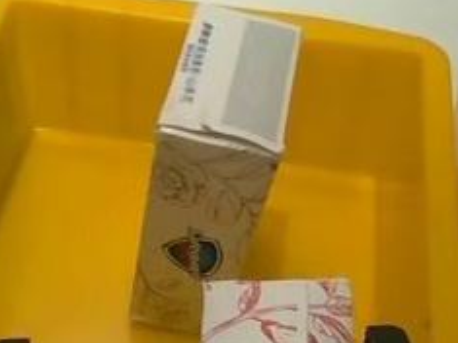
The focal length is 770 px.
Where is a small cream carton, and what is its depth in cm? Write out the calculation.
Position in the image: (227, 108)
Opposite edges: (155, 158), (269, 185)
Apparent span = √((269 − 155)² + (185 − 158)²) = 117 px
Real span ≈ 3.2 cm
Depth = focal length × real span / apparent span = 770 × 3.2 / 117 = 21.1 cm
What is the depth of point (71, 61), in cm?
30.8
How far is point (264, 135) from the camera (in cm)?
20.4
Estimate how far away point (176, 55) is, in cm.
29.7
